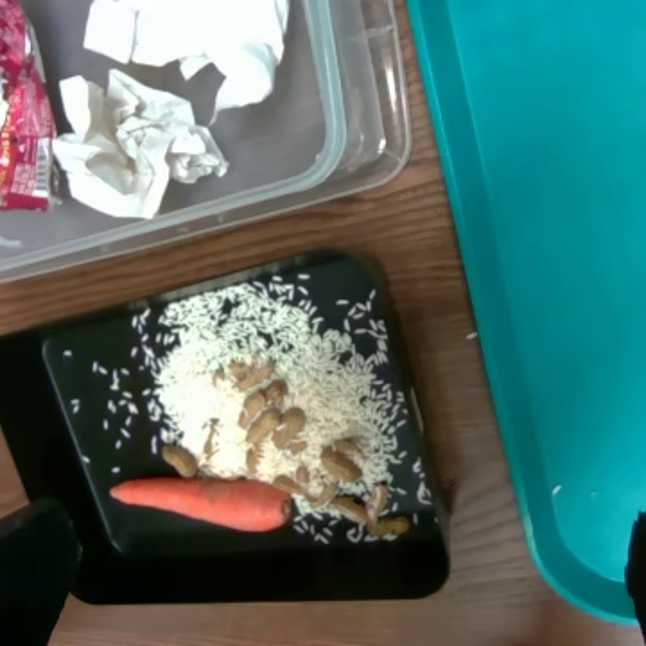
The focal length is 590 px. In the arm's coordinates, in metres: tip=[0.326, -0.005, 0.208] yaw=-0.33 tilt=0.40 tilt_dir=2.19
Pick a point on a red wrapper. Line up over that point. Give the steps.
Red wrapper: pixel (6, 131)
Spot straight below the gripper: (486, 306)
Offset right in the image ≈ -0.272 m
Offset up in the image ≈ 0.084 m
Image right, in the arm's axes = (cos(yaw), sin(yaw)) = (cos(-0.33), sin(-0.33)) = (0.946, -0.324)
Image up, in the arm's axes = (-sin(yaw), cos(yaw)) = (0.324, 0.946)
Move = offset right * image right + offset up * image up = -0.272 * (0.946, -0.324) + 0.084 * (0.324, 0.946) = (-0.230, 0.168) m
Goal = tip + move = (0.326, -0.005) + (-0.230, 0.168) = (0.096, 0.163) m
Distance to move = sqrt((-0.230)^2 + 0.168^2) = 0.285 m
Lined up before the move (within 0.02 m)? 0.285 >= 0.02, so no
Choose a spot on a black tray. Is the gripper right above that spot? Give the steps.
Black tray: pixel (162, 557)
Spot straight below the gripper: (486, 306)
Offset right in the image ≈ -0.211 m
Offset up in the image ≈ -0.195 m
Image right, in the arm's axes = (cos(yaw), sin(yaw)) = (cos(-0.33), sin(-0.33)) = (0.946, -0.324)
Image up, in the arm's axes = (-sin(yaw), cos(yaw)) = (0.324, 0.946)
Move = offset right * image right + offset up * image up = -0.211 * (0.946, -0.324) + (-0.195) * (0.324, 0.946) = (-0.263, -0.116) m
Goal = tip + move = (0.326, -0.005) + (-0.263, -0.116) = (0.063, -0.121) m
Distance to move = sqrt((-0.263)^2 + (-0.116)^2) = 0.287 m
Lined up (within 0.02 m)? 0.287 >= 0.02, so no
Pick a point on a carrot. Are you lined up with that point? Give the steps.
Carrot: pixel (246, 505)
Spot straight below the gripper: (486, 306)
Offset right in the image ≈ -0.131 m
Offset up in the image ≈ -0.129 m
Image right, in the arm's axes = (cos(yaw), sin(yaw)) = (cos(-0.33), sin(-0.33)) = (0.946, -0.324)
Image up, in the arm's axes = (-sin(yaw), cos(yaw)) = (0.324, 0.946)
Move = offset right * image right + offset up * image up = -0.131 * (0.946, -0.324) + (-0.129) * (0.324, 0.946) = (-0.166, -0.080) m
Goal = tip + move = (0.326, -0.005) + (-0.166, -0.080) = (0.160, -0.085) m
Distance to move = sqrt((-0.166)^2 + (-0.080)^2) = 0.184 m
Lined up (within 0.02 m)? 0.184 >= 0.02, so no
